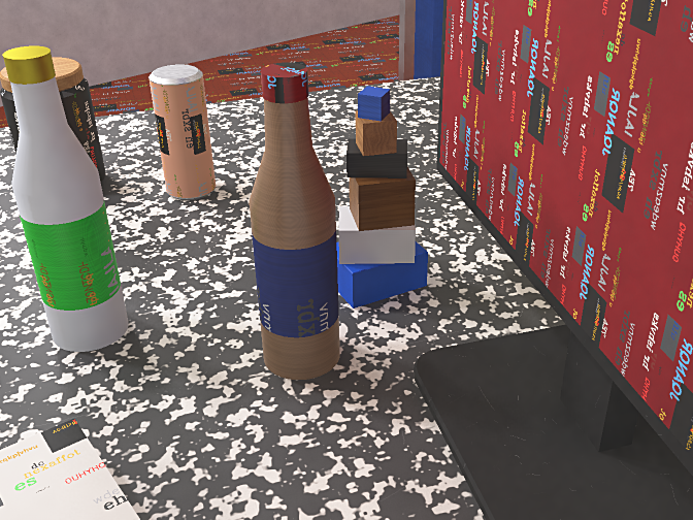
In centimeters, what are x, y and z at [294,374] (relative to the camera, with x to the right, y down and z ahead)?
(-3.9, 8.6, 60.9)

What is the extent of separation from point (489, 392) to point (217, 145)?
54.4 cm

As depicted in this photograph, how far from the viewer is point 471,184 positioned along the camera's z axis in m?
0.649

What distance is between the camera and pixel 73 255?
60.4cm

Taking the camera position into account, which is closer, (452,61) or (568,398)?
(568,398)

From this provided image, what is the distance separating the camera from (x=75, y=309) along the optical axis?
24.66 inches

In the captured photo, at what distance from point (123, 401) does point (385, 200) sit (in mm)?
254

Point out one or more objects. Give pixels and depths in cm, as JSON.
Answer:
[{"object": "bottle", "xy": [63, 212], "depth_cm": 58.5}, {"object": "block", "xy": [376, 162], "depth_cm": 64.6}, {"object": "cube", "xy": [373, 103], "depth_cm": 62.2}]

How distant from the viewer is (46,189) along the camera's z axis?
0.575m

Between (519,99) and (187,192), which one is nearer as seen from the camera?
(519,99)

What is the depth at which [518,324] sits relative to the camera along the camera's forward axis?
66.5 cm

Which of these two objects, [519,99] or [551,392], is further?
[551,392]

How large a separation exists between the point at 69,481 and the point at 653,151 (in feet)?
1.266

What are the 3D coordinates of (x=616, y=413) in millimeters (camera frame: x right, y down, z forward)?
(174, 99, 509)

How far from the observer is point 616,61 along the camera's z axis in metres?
0.420

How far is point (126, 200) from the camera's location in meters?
0.871

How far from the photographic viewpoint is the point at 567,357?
1.799 ft

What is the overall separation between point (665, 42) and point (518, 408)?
0.925ft
